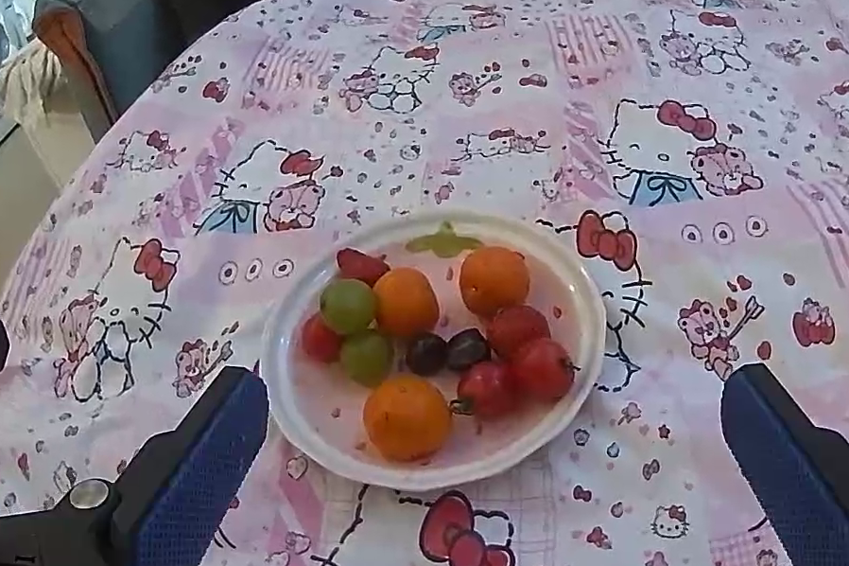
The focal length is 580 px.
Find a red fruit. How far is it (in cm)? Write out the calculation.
Position in the image: (519, 324)
Edges: (490, 344), (541, 313)
Apparent size = √((541 − 490)² + (344 − 313)²) = 60 px
Actual size ≈ 3.3 cm
Depth = focal length × actual size ÷ apparent size = 580 × 3.3 ÷ 60 = 31.9 cm
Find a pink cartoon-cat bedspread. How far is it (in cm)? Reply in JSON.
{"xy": [808, 162], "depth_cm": 39.1}
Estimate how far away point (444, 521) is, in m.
0.252
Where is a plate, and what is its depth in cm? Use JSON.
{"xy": [315, 405], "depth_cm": 30.8}
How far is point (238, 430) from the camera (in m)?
0.100
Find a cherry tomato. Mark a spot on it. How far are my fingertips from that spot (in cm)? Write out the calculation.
Where the fingertips would meet: at (498, 368), depth ≈ 12.9 cm
Cherry tomato: at (488, 392), depth ≈ 29.3 cm
Forward = object depth − fingertip depth = 29.3 − 12.9 = 16.4 cm
Right of the fingertips ≈ -0.4 cm
Down from the fingertips ≈ 5.9 cm
Straight-line distance = √(forward² + right² + down²) = √(16.4² + (-0.4)² + 5.9²) = 17.4 cm
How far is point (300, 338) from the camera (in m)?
0.341
